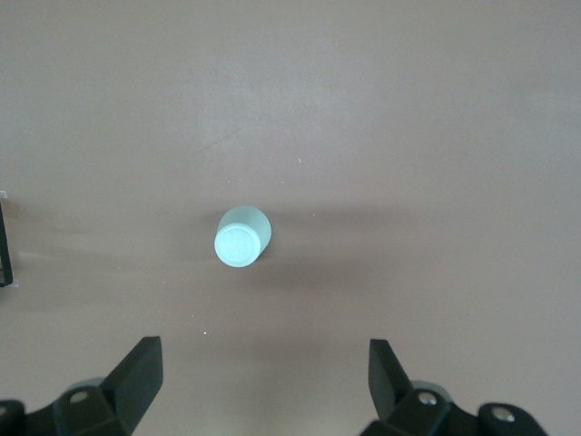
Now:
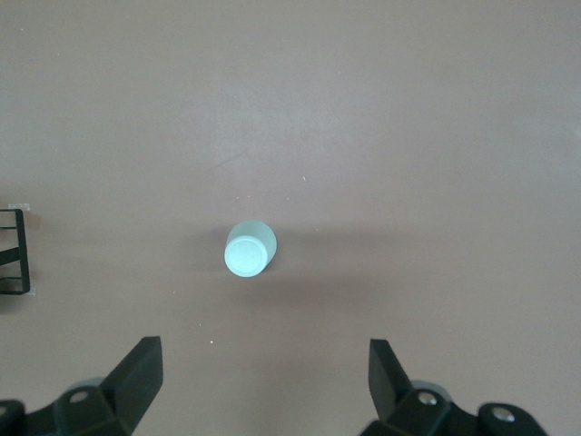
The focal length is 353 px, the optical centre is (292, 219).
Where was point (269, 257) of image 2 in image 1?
[262, 245]
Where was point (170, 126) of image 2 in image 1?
[154, 105]
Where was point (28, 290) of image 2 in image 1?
[11, 282]
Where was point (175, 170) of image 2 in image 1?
[161, 153]
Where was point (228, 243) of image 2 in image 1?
[218, 232]
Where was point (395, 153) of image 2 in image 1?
[397, 131]
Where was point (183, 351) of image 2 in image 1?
[176, 343]
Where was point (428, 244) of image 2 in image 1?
[432, 229]
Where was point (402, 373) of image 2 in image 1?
on the gripper
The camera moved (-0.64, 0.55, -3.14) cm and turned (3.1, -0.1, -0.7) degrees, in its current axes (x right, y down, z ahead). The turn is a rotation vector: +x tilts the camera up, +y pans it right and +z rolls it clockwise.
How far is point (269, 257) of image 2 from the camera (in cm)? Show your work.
Same point in image 1: (262, 245)
Lens distortion: small
Corrected for the turn = (262, 245) rotated by (-3.1, 0.1, 0.7) degrees = (262, 264)
Shift in x = 262 - 269 = -7 px, too small to triangulate
Estimated depth ~ 48.4 cm
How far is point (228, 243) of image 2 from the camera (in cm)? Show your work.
Same point in image 1: (218, 232)
Lens distortion: small
Corrected for the turn = (218, 232) rotated by (-3.1, 0.1, 0.7) degrees = (218, 250)
Shift in x = 218 - 228 = -10 px
Pixels from centre = 218 - 292 = -74 px
Depth = (focal length * move right - pixels from centre * move ahead) / shift = (353 * (-0.64) - (-74) * (-3.14)) / (-10) = (-225.92 - 232.36) / (-10) = -458.28 / (-10) = 45.8 cm
